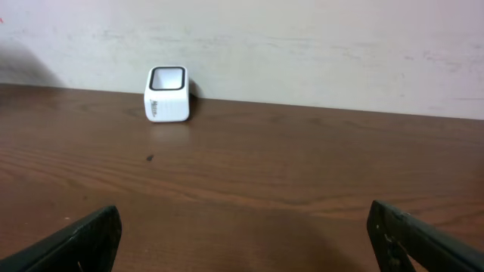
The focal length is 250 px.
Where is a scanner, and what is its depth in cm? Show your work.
Location: (168, 94)
Edges: (144, 94), (190, 94)
Apparent size = 190 - 144 = 46 px
Physical size ≈ 8.8 cm
Distance = focal length * physical size / apparent size = 250 * 8.8 / 46 = 47.8 cm
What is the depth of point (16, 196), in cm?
32.4
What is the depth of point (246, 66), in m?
0.566
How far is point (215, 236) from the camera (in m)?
0.277
